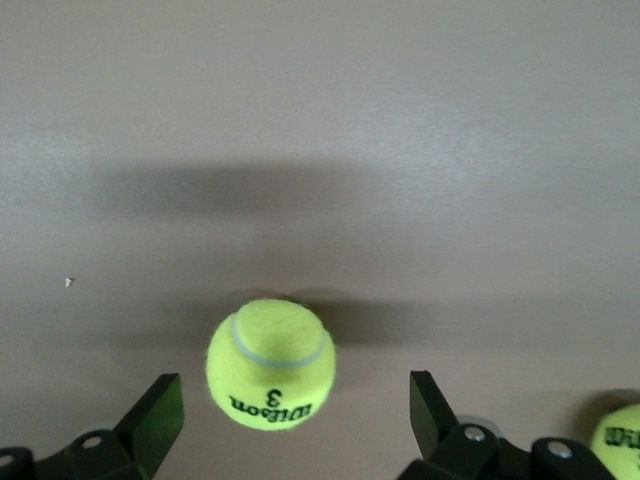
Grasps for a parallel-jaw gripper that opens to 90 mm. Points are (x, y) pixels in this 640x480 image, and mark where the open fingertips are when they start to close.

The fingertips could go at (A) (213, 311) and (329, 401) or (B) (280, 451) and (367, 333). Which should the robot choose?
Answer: A

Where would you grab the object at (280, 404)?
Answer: [[194, 332], [350, 381]]

